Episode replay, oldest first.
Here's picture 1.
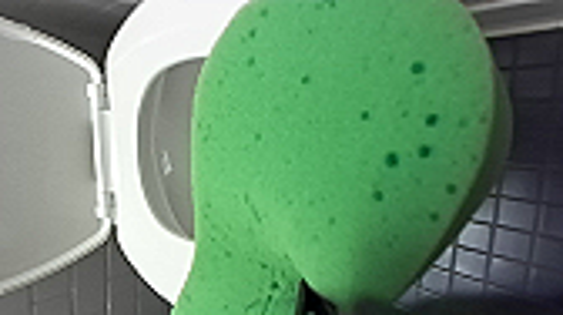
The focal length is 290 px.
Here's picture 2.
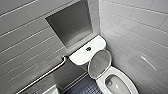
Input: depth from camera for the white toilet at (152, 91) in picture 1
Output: 41.7 cm.
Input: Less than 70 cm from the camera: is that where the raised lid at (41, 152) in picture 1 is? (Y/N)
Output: Y.
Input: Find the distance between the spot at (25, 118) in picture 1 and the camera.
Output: 41.6 cm.
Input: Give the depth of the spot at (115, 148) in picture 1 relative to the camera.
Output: 45.0 cm.
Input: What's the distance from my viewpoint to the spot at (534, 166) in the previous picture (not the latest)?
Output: 45.8 cm.
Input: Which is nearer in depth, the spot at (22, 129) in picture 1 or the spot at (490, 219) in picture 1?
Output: The spot at (22, 129) in picture 1.
